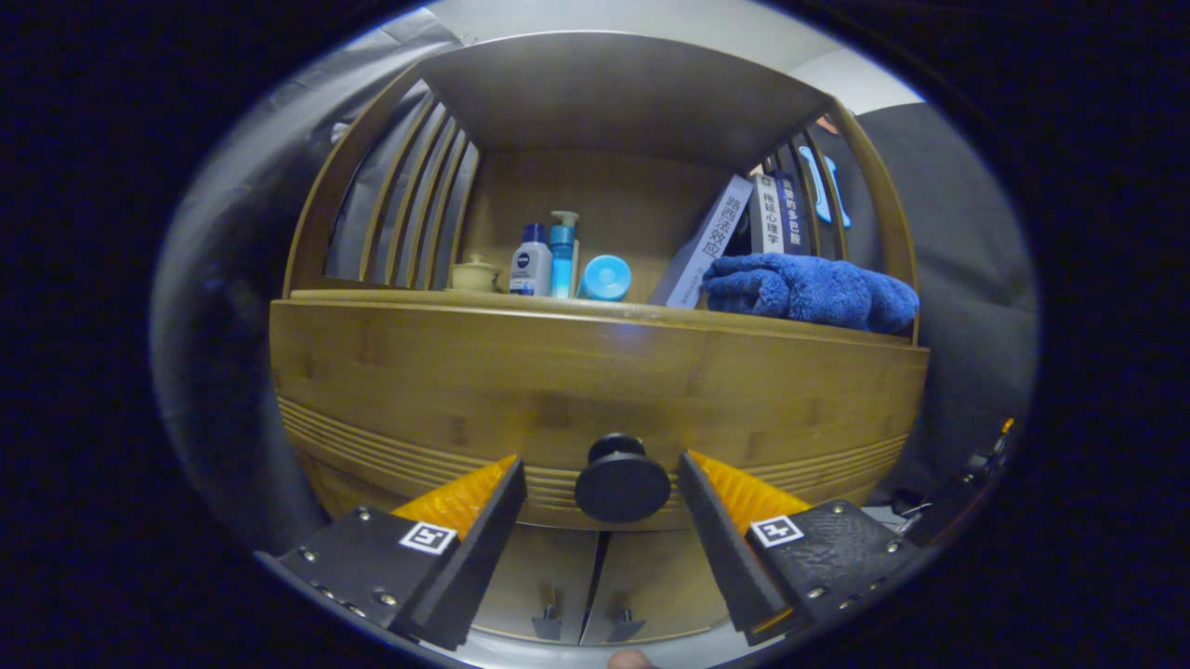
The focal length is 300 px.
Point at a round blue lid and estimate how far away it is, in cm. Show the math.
Pixel: (605, 279)
Edges: (582, 275), (630, 280)
Size in pixels = sqrt((630 - 582)**2 + (280 - 275)**2) = 48 px
Physical size ~ 3.0 cm
Depth = focal length * physical size / size in pixels = 300 * 3.0 / 48 = 18.8 cm
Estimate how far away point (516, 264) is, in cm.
39.3
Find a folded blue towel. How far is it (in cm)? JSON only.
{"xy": [808, 290], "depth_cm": 14.9}
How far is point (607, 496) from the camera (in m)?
0.104
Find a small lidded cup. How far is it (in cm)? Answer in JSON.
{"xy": [475, 273], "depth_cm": 38.5}
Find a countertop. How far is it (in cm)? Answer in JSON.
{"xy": [391, 296], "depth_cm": 13.4}
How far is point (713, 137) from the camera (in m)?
0.372
